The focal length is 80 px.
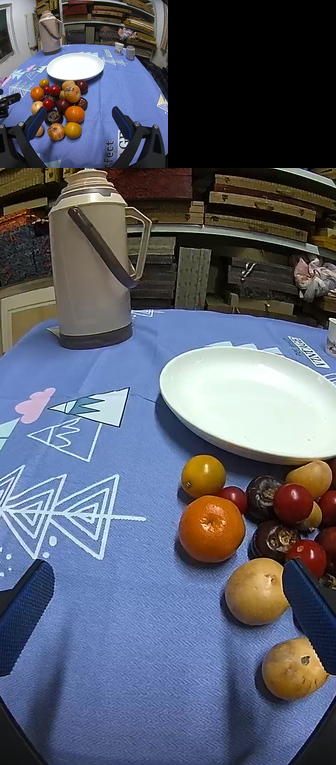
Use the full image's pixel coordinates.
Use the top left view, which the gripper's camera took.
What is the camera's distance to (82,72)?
13.35 inches

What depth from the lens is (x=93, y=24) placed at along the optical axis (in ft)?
3.896

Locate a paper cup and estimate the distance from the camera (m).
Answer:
[119, 48], 0.499 m

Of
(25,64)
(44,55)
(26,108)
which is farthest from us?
(44,55)

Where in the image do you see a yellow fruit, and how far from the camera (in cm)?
[73,130], 13.6 cm

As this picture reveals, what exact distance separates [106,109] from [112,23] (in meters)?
1.492

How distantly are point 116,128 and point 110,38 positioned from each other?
149.2cm

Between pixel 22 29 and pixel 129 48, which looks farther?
pixel 22 29

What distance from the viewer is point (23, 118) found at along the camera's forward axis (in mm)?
173

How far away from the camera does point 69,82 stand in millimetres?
239

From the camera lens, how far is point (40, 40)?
1.339 meters

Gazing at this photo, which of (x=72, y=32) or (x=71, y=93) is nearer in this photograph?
(x=71, y=93)

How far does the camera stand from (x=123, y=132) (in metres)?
0.070

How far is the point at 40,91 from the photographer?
0.219m

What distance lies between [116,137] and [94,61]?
0.349 m

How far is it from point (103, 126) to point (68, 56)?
0.397m

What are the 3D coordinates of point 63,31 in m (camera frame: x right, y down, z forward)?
(-0.393, -1.053, 1.284)

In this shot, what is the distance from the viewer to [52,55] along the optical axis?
0.556 meters

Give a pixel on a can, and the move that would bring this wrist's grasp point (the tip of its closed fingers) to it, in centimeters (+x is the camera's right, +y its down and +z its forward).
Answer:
(130,52), offset (32.2, -24.5, 30.5)

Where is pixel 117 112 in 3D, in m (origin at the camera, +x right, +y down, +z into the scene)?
(0.044, 0.037, 0.092)

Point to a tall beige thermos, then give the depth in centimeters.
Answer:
(50, 32), 44.7 centimeters

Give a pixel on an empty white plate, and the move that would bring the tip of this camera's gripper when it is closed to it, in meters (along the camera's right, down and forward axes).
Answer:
[75, 66], offset (-0.033, -0.122, 0.251)
